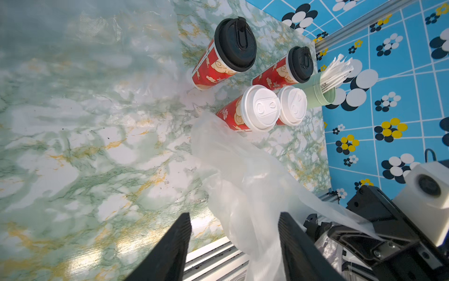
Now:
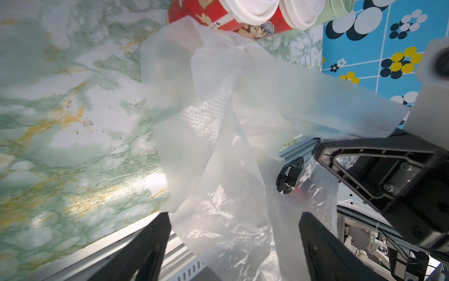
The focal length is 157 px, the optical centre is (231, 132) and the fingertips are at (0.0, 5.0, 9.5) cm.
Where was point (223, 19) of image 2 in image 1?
[247, 129]
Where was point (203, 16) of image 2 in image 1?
[236, 127]
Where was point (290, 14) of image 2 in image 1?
[284, 120]
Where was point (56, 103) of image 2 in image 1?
[154, 171]
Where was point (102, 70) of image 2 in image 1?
[177, 151]
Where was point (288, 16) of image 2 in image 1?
[283, 121]
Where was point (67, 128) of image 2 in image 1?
[156, 185]
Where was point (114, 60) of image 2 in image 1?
[184, 145]
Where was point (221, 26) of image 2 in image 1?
[246, 131]
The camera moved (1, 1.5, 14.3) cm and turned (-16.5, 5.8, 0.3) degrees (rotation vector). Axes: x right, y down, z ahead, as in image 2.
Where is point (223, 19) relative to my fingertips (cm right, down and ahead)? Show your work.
In image 1: (247, 129)
Lens distortion: small, but non-square pixels can throw off triangulation
Estimated depth ≈ 17.2 cm
Right of the camera ≈ -0.9 cm
Down from the camera ≈ -11.5 cm
From the fingertips = (right, down, depth) - fingertips = (-0.9, -11.5, 17.2) - (0.0, 5.0, 9.5) = (-0.9, -16.5, 7.7) cm
Between the fingers? no
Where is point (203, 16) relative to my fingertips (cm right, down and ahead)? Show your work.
In image 1: (236, 127)
Lens distortion: small, but non-square pixels can throw off triangulation
Estimated depth ≈ 18.0 cm
Right of the camera ≈ -3.2 cm
Down from the camera ≈ -12.4 cm
From the fingertips = (right, down, depth) - fingertips = (-3.2, -12.4, 18.0) - (0.0, 5.0, 9.5) = (-3.2, -17.4, 8.5) cm
Between the fingers? no
